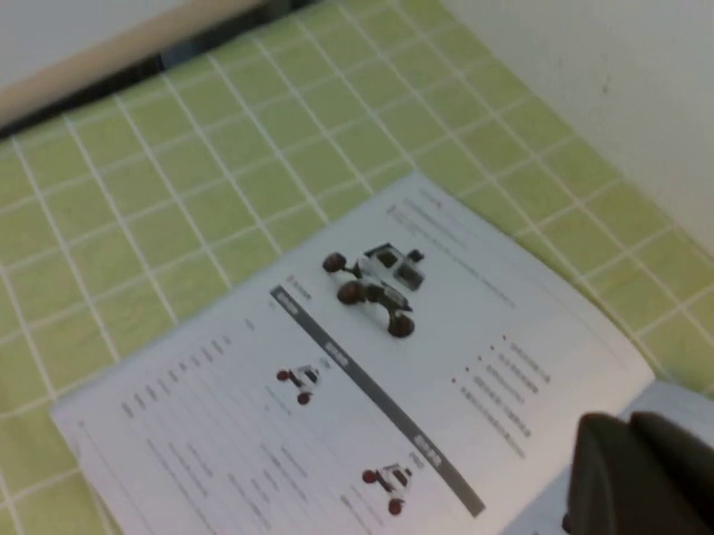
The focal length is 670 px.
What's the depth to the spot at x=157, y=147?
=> Roughly 0.471 m.
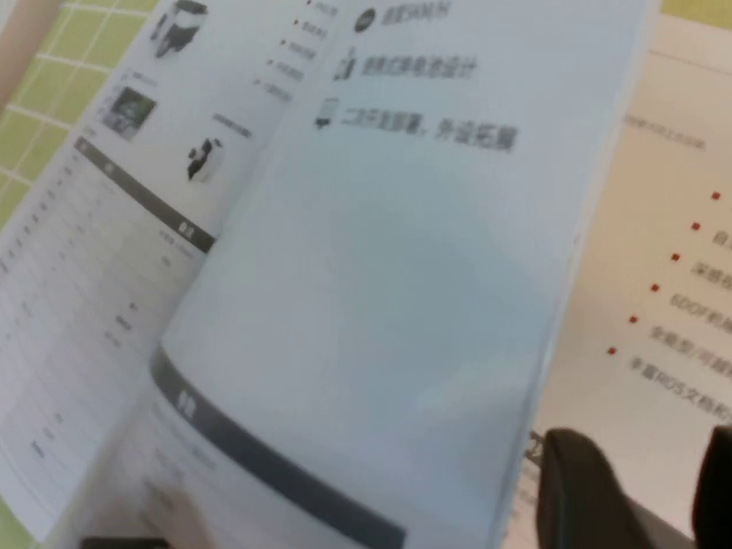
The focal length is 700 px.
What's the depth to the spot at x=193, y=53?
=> Roughly 0.348 m.
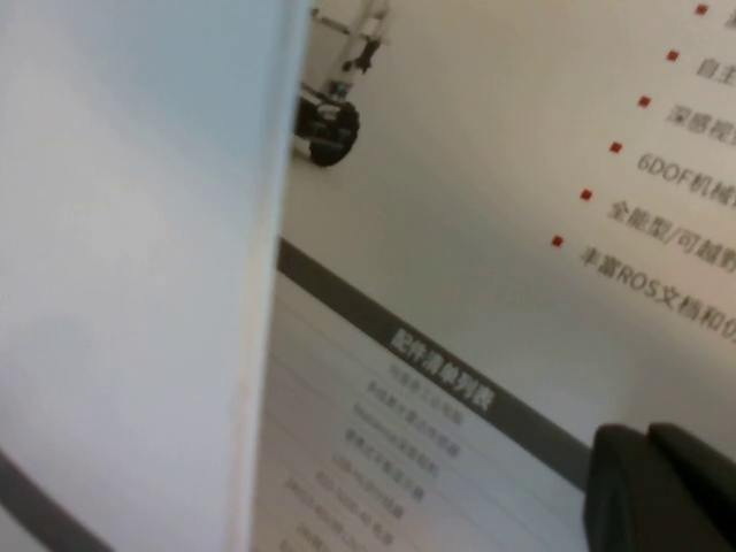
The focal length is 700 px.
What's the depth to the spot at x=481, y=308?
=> Roughly 0.137 m.
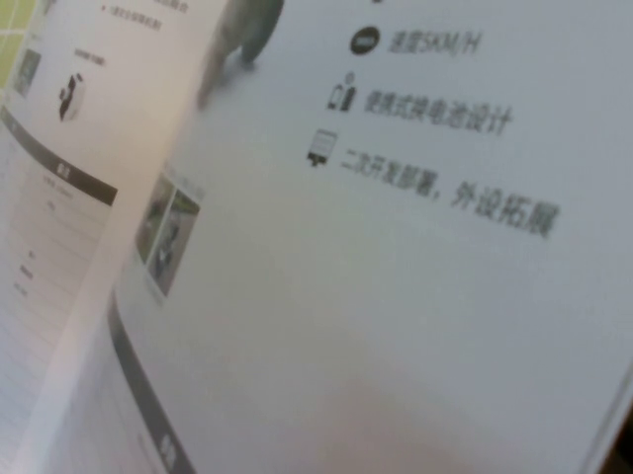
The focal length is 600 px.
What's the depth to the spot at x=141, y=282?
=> Roughly 0.196 m.
